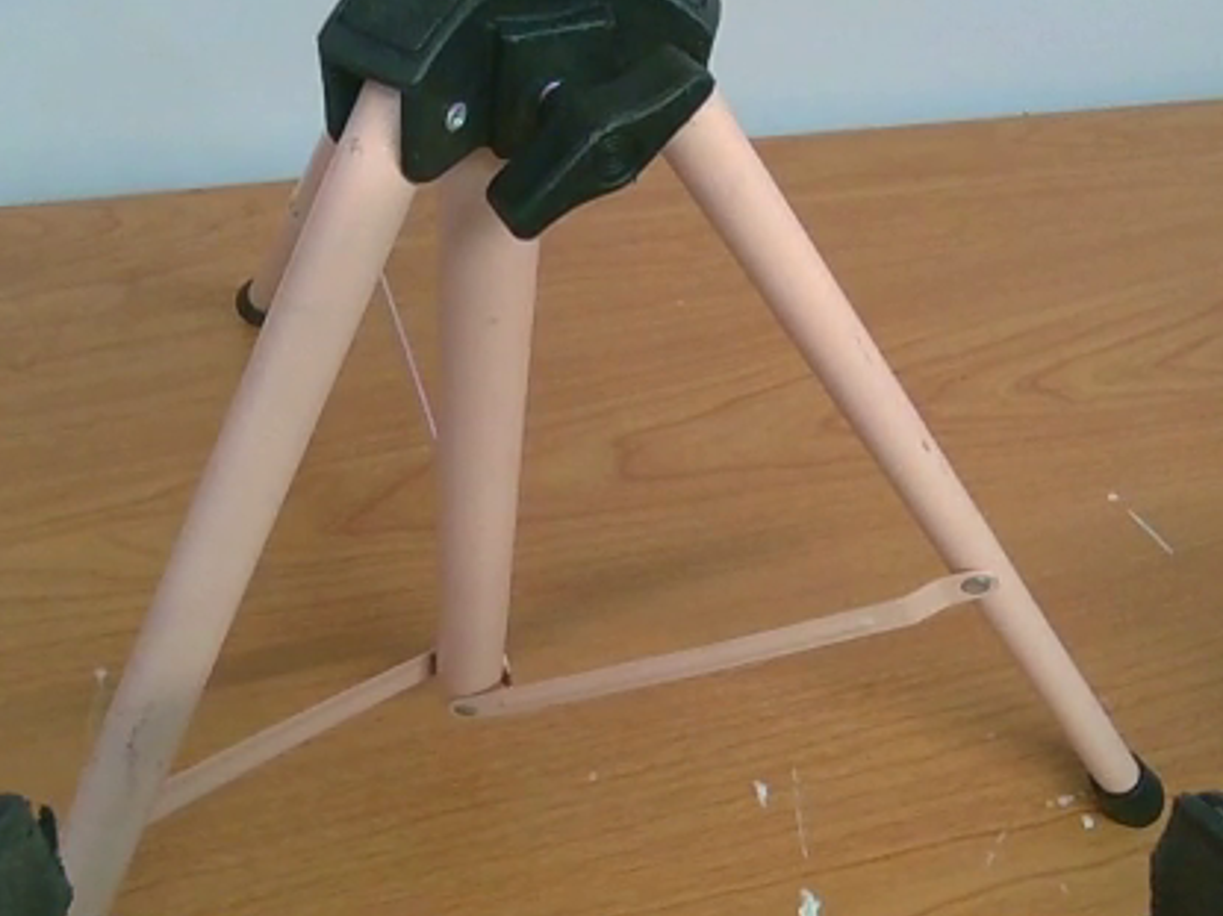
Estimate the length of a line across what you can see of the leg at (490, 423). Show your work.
True size ≈ 1.8 cm
Opposite edges: (440, 423), (522, 424)
Size in the image = √((522 − 440)² + (424 − 423)²) = 82 px
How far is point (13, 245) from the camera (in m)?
0.50
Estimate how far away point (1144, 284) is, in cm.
55.6
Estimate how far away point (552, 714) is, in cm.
37.5
